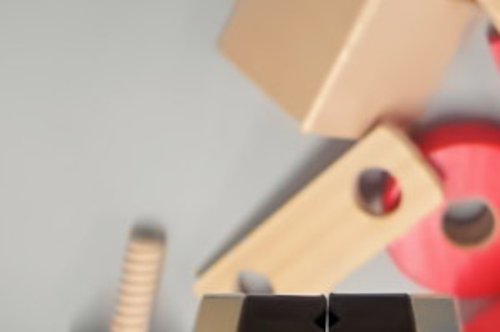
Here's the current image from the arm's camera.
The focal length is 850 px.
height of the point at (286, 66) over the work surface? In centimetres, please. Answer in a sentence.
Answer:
It's 1.8 cm up.
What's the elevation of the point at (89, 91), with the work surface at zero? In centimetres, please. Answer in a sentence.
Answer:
It's 0.0 cm up.
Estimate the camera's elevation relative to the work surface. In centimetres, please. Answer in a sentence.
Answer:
It's 21.9 cm up.
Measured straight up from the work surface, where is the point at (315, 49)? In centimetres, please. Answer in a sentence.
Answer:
Its height is 2.1 cm.
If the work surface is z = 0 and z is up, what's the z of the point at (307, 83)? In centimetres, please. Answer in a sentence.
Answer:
Its height is 2.1 cm.
